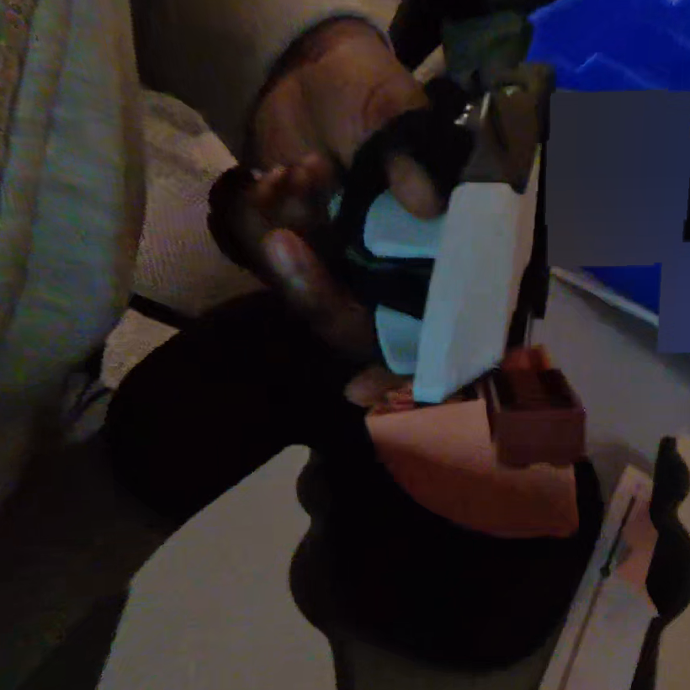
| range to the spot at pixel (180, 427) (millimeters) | 263 |
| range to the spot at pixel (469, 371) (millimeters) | 141 |
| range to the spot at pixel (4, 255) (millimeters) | 178 |
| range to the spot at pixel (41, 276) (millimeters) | 190 |
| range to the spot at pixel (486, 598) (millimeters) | 224 |
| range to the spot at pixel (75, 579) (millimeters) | 229 |
